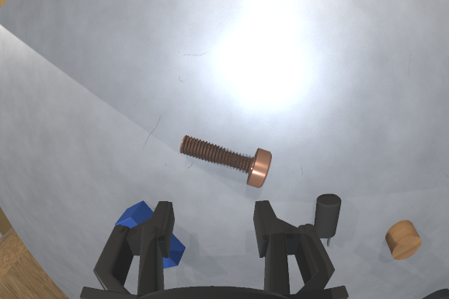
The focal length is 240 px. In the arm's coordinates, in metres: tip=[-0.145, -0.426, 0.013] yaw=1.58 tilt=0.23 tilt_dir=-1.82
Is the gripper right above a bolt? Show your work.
Bolt: pixel (230, 158)
Spot straight below the gripper: (232, 158)
Error right in the picture ≈ -0.001 m
Error up in the picture ≈ 0.000 m
Picture right, in the arm's axes = (cos(yaw), sin(yaw)) = (cos(1.58), sin(1.58)) = (-0.009, 1.000)
Picture up, in the arm's axes = (-sin(yaw), cos(yaw)) = (-1.000, -0.009)
Move = error right × picture right + error up × picture up = -0.001 × (-0.009, 1.000) + 0.000 × (-1.000, -0.009) = (0.000, -0.001) m
Goal = tip + move = (-0.145, -0.426) + (0.000, -0.001) = (-0.145, -0.427) m
Length of the move = √(0.000² + (-0.001)²) = 0.001 m
Lined up (within 0.02 m)? 0.001 < 0.02, so yes
